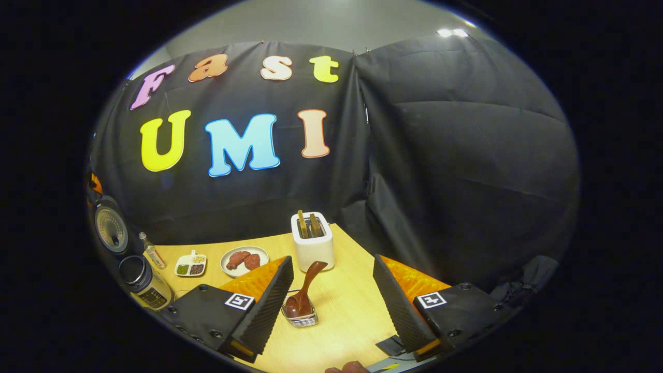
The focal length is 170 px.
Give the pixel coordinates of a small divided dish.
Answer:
(190, 264)

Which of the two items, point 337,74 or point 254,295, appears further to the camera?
point 337,74

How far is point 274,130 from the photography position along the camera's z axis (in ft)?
2.492

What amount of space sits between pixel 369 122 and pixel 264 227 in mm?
1002

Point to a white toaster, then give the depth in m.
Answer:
(312,243), 0.474 m

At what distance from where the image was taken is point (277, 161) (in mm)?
802

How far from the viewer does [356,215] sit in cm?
110.2

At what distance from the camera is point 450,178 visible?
634 mm

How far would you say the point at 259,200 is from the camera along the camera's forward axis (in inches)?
30.89

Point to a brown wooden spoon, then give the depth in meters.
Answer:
(306, 286), 0.314 meters

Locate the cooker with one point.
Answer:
[141,284]

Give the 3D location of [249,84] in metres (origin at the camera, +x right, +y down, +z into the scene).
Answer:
(-0.429, -0.637, 0.613)

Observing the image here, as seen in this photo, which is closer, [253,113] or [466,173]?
[466,173]

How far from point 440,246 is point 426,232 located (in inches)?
5.17

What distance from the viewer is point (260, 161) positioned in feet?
2.466

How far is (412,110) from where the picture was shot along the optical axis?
717 millimetres

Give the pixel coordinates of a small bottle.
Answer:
[152, 253]

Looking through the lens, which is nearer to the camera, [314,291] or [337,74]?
[314,291]

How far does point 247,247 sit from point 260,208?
262 mm

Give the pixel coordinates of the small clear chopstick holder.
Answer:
(301, 320)

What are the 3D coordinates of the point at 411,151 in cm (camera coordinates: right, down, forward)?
(43.9, -24.9, 81.3)

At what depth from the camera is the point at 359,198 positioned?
110.6 cm

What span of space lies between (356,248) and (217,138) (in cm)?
84.8
